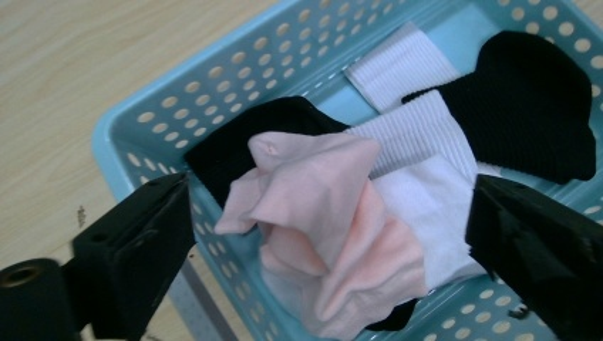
From where the picture was taken, the spot at pixel (232, 130) is about 224 mm away.
Seen from the camera, the spot at pixel (270, 294) lies at a depth of 209 mm.
The straight-line distance between the spot at pixel (589, 26) and the spot at pixel (158, 154) is 288 mm.
The camera is separated from the spot at pixel (181, 132) by 200 mm.
Looking through the camera, the spot at pixel (158, 154) is about 197 mm away.
Along the camera's viewing axis, the spot at pixel (135, 50) is 253 mm out.
Going straight from the spot at pixel (181, 132) to the spot at pixel (135, 50) covers 109 mm.
